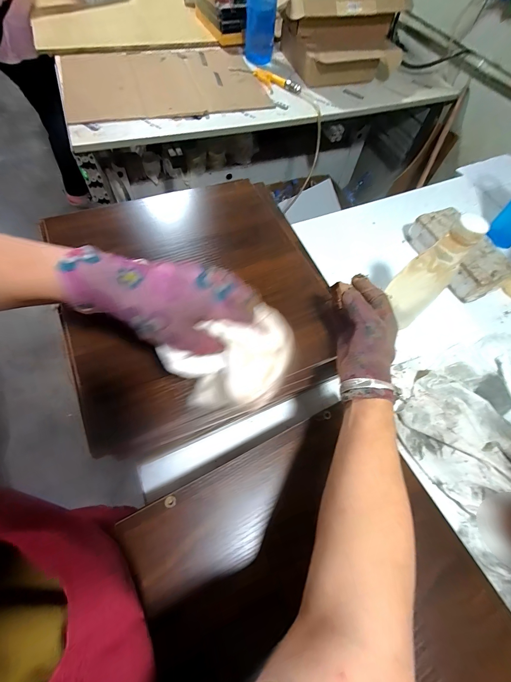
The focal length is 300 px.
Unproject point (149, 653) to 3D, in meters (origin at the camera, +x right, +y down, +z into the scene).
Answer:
(-0.079, 0.231, 0.219)

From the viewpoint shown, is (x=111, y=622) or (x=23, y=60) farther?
(x=23, y=60)

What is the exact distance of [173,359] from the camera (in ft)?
0.877

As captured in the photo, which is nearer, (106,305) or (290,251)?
(106,305)

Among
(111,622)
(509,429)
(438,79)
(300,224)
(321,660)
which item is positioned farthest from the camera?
(438,79)

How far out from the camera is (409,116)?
4.190 ft

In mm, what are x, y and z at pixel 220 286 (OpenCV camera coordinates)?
(-30, -48, 257)

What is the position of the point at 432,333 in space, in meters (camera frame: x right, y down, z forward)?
(0.345, -0.014, 0.580)

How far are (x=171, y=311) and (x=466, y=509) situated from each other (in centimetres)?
49.0

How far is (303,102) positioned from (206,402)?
3.905 ft

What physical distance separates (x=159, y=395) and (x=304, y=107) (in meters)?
1.160

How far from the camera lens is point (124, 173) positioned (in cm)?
127.2

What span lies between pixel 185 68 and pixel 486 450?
1522mm

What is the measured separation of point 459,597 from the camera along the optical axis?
1.067 ft

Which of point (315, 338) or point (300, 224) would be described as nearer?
point (315, 338)

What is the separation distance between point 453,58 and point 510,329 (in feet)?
3.820

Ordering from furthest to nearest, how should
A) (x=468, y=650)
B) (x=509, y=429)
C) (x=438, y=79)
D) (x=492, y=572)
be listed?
(x=438, y=79), (x=509, y=429), (x=492, y=572), (x=468, y=650)

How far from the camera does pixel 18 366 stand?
1.404 m

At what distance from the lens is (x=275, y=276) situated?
441 mm

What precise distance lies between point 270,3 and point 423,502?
1494mm

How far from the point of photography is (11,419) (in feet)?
4.409

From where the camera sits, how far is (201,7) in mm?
1254

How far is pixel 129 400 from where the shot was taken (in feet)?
1.100
